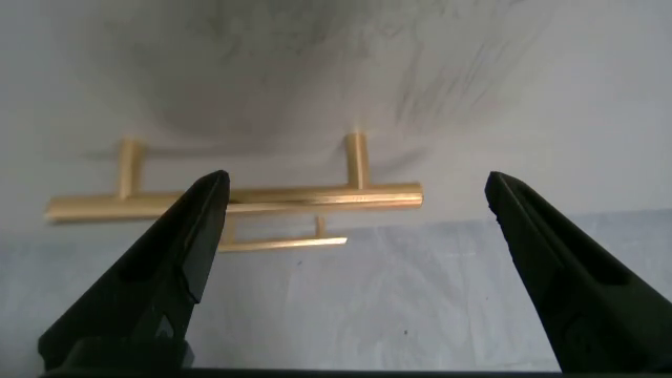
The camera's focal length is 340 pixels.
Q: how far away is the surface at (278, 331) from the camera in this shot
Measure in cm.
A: It's 57.8 cm away.
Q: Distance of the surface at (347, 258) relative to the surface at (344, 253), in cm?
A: Straight line: 1.0 cm.
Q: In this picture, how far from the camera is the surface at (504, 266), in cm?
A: It's about 61.7 cm away.
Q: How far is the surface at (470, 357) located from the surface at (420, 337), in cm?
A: 10.2 cm
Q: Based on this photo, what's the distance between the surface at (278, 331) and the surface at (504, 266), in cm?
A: It's about 41.5 cm.
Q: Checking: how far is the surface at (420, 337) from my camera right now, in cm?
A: About 60.6 cm from the camera.
